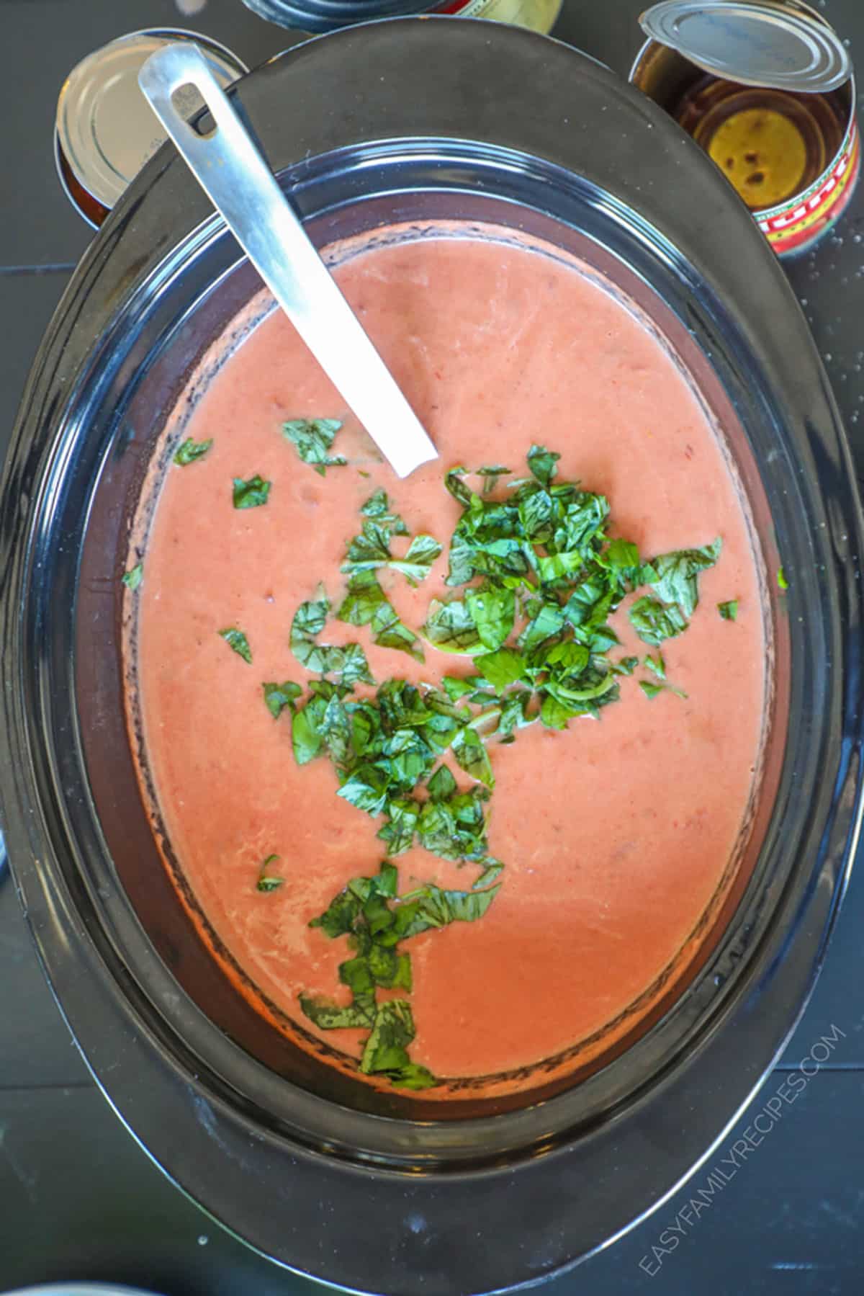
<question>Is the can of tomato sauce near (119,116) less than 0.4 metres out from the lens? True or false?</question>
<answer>false</answer>
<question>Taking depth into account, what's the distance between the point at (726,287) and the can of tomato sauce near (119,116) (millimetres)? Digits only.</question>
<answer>242</answer>
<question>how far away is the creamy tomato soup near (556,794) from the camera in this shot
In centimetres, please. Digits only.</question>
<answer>51.4</answer>
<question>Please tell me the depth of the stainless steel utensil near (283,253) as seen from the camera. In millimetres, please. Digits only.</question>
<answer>456</answer>
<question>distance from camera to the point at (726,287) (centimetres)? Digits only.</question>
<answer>45.9</answer>
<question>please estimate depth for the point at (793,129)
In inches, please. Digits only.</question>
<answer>21.3</answer>
